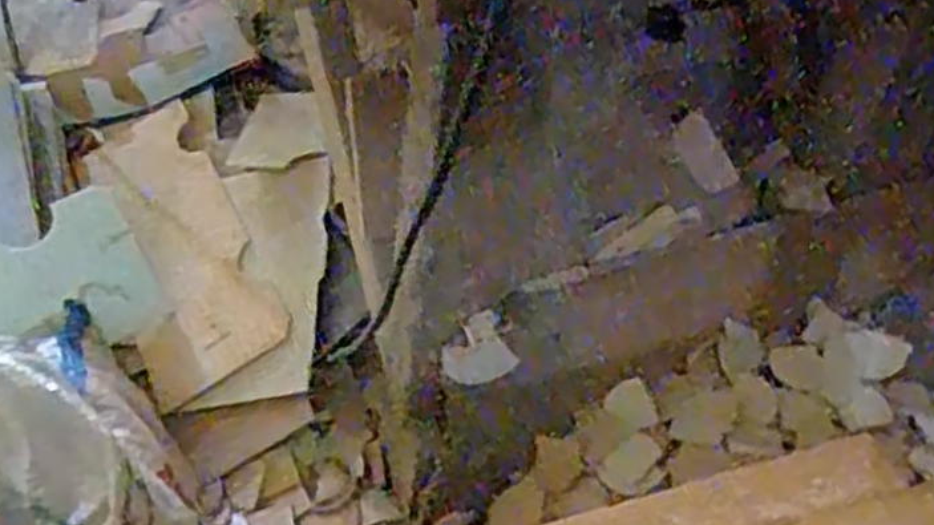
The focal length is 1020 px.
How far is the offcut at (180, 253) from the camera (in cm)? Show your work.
Edges: (114, 129), (236, 373)
Actual size ≈ 26.9 cm
Apparent size = √((236 - 114)² + (373 - 129)²) = 273 px
Depth = focal length × actual size / apparent size = 1020 × 26.9 / 273 = 100.5 cm
